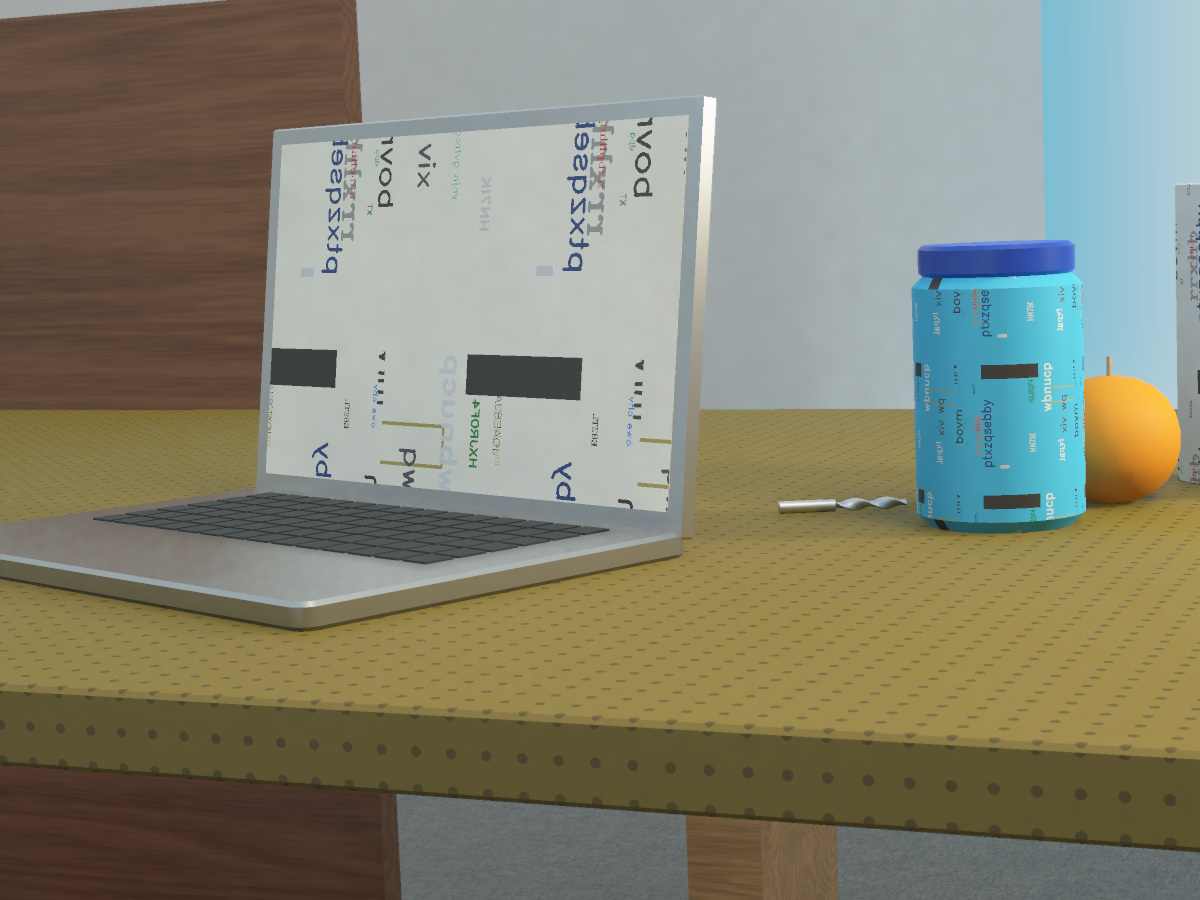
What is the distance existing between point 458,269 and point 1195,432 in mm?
403

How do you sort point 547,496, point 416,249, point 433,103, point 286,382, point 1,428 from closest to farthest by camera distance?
1. point 547,496
2. point 416,249
3. point 286,382
4. point 1,428
5. point 433,103

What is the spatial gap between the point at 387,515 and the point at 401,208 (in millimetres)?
168

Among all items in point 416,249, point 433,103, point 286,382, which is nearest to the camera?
point 416,249

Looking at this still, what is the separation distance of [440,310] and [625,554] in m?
0.21

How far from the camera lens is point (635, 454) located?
1058 millimetres

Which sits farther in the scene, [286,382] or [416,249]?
[286,382]

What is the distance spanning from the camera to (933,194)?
615.9cm

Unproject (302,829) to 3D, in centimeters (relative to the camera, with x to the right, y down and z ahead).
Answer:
(-30.3, 38.6, 231.4)

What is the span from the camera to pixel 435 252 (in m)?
1.16

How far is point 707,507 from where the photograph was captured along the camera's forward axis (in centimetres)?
120.3

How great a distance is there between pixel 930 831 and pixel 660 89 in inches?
190.63

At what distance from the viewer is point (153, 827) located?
2385 millimetres

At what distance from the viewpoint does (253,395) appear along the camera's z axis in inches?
89.63

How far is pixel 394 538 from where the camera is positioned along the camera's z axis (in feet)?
3.44

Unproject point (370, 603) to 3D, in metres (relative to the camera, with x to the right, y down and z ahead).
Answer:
(-0.092, 0.062, 0.912)

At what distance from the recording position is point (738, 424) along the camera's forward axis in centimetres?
162.7

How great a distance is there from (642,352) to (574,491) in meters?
0.08

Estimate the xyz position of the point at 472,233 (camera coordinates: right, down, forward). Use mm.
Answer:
(-64, -109, 1144)

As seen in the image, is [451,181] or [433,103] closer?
[451,181]

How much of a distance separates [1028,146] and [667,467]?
18.346ft

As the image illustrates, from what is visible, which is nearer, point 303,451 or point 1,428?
point 303,451

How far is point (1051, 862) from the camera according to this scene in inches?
117.09
